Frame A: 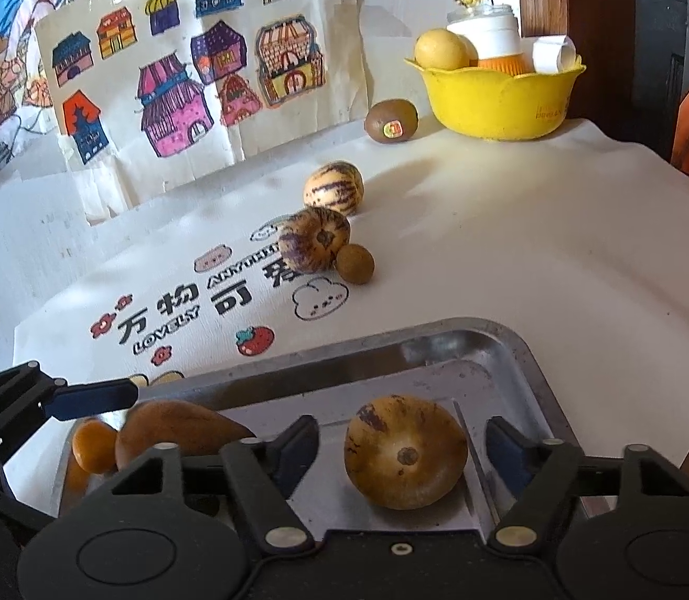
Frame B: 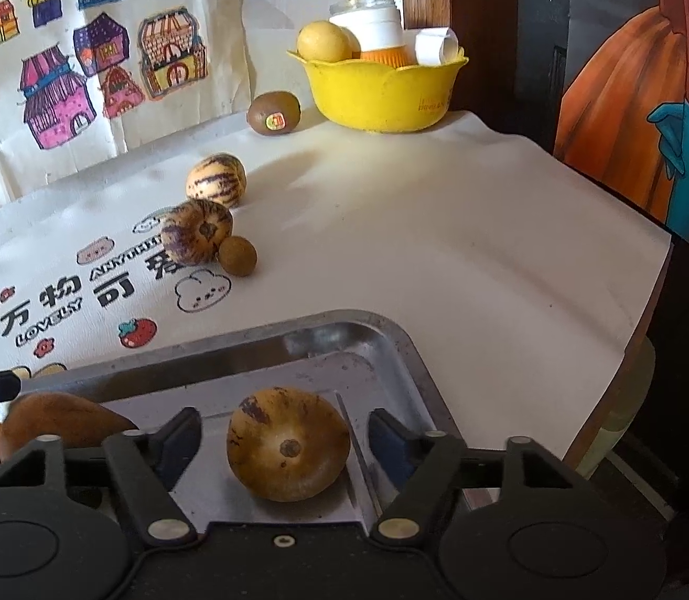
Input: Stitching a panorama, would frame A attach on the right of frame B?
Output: no
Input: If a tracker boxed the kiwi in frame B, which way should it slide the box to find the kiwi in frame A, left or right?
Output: right
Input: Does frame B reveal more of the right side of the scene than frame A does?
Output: yes
